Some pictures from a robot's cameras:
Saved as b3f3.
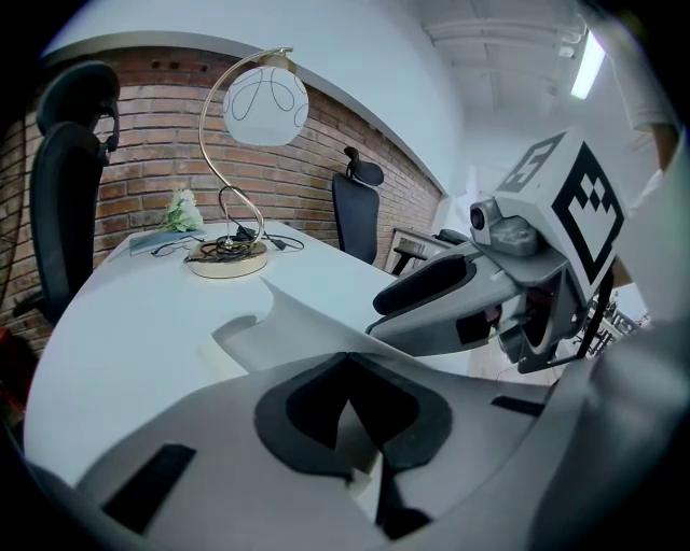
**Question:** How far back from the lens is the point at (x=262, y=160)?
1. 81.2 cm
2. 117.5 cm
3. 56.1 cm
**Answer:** 3. 56.1 cm

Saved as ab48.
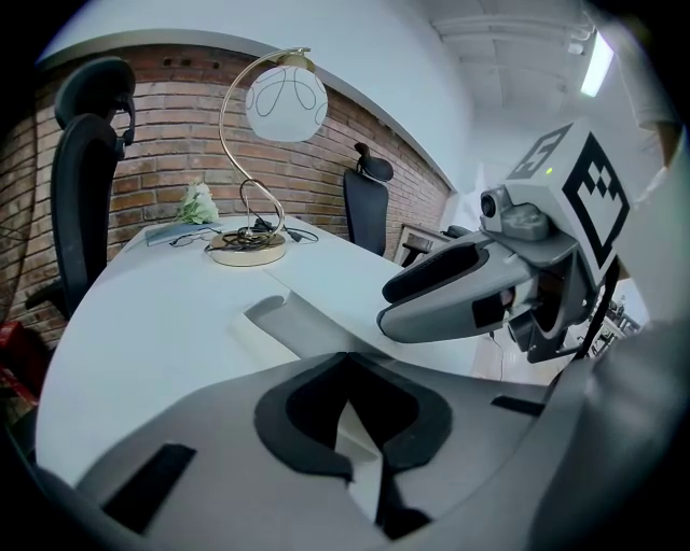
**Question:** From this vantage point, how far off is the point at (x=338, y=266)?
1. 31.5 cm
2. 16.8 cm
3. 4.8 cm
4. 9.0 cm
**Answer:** 1. 31.5 cm

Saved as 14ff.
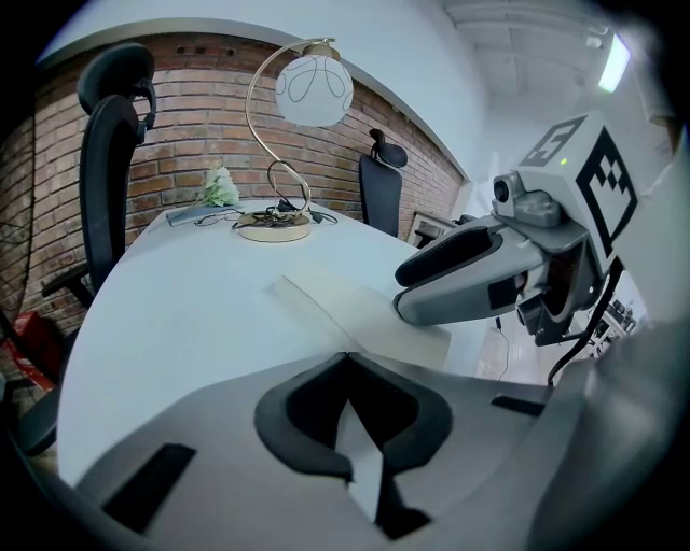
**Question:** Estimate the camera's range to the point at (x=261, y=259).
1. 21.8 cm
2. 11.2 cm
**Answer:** 1. 21.8 cm

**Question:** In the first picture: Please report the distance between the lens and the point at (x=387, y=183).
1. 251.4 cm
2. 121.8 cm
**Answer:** 2. 121.8 cm

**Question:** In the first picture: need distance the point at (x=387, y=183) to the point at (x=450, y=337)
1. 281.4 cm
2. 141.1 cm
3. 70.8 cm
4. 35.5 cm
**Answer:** 2. 141.1 cm

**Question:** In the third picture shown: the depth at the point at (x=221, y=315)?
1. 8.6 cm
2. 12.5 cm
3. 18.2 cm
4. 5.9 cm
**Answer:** 2. 12.5 cm

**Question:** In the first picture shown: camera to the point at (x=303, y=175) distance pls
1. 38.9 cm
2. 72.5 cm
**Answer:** 2. 72.5 cm

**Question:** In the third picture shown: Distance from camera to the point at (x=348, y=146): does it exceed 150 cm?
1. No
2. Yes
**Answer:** 1. No

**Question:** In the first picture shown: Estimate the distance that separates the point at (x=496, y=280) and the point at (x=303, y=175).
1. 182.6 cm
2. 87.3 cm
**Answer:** 2. 87.3 cm

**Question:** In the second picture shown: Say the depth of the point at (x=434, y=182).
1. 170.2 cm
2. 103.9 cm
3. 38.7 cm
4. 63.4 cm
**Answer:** 1. 170.2 cm

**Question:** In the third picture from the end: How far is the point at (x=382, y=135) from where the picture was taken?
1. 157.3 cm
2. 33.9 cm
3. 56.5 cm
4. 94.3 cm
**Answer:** 4. 94.3 cm

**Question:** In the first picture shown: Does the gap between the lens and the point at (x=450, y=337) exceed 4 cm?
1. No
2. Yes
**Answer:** 2. Yes

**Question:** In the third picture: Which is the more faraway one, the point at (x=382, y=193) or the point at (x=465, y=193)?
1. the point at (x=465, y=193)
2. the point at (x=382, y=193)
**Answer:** 1. the point at (x=465, y=193)

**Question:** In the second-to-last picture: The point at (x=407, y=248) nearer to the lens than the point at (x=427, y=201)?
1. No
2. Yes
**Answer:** 2. Yes

